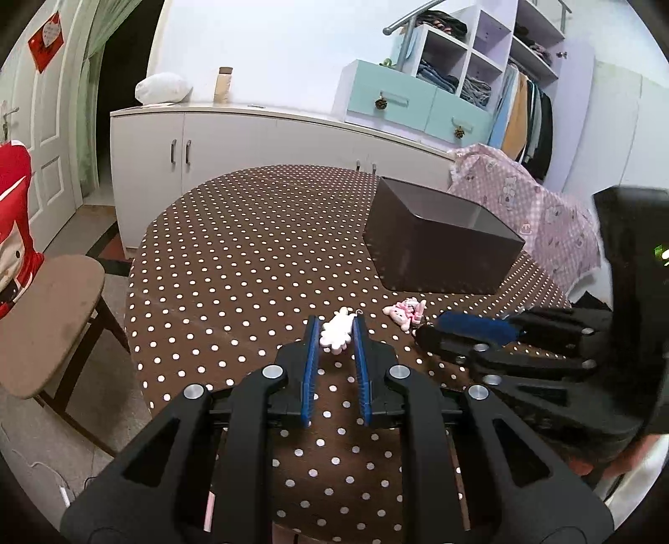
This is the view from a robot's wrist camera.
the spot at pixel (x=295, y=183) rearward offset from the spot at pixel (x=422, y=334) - 21.8 cm
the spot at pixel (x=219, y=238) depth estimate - 21.0 cm
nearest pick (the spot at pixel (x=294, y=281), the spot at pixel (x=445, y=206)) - The spot at pixel (x=294, y=281)
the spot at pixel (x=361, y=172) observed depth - 50.6 cm
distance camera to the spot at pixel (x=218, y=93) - 97.0 cm
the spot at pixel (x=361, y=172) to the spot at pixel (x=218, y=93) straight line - 99.8 cm
